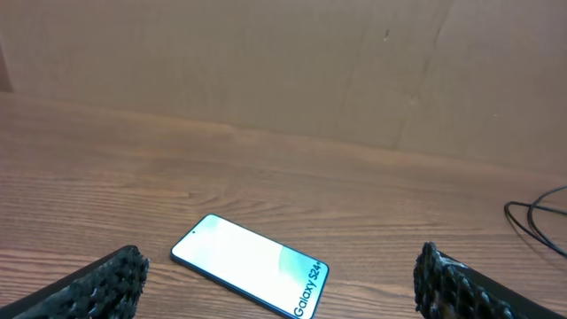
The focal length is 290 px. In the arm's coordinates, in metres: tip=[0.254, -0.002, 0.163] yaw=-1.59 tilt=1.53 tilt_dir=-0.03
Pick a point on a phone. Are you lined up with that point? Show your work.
Phone: at (250, 265)
Spot straight below the gripper: below the image
Gap right in the image ≈ -0.005 m
Gap up in the image ≈ 0.141 m
Image right, in the arm's axes = (cos(yaw), sin(yaw)) = (cos(-1.59), sin(-1.59)) = (-0.019, -1.000)
Image up, in the arm's axes = (-sin(yaw), cos(yaw)) = (1.000, -0.019)
Move = gap right * image right + gap up * image up = -0.005 * (-0.019, -1.000) + 0.141 * (1.000, -0.019) = (0.141, 0.002) m
Goal = tip + move = (0.254, -0.002) + (0.141, 0.002) = (0.395, 0.000) m
Distance to move = sqrt(0.141^2 + 0.002^2) = 0.141 m
Lined up (within 0.02 m)? 0.141 >= 0.02, so no
